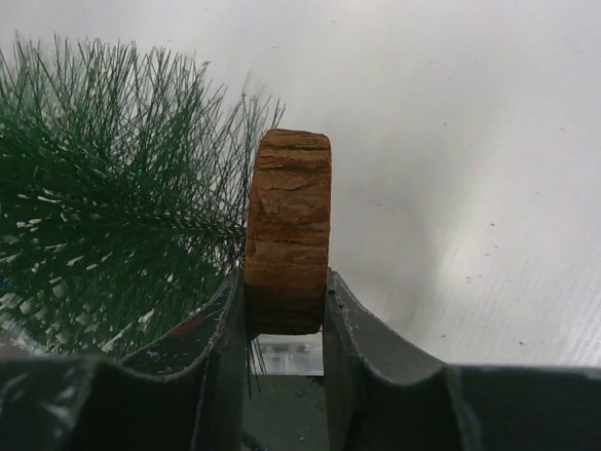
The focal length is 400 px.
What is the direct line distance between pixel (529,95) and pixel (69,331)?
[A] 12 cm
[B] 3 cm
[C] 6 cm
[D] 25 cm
[D] 25 cm
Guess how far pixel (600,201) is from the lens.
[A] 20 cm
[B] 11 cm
[A] 20 cm
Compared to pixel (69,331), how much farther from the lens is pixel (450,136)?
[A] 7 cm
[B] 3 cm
[A] 7 cm
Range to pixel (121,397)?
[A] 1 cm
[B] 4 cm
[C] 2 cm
[B] 4 cm
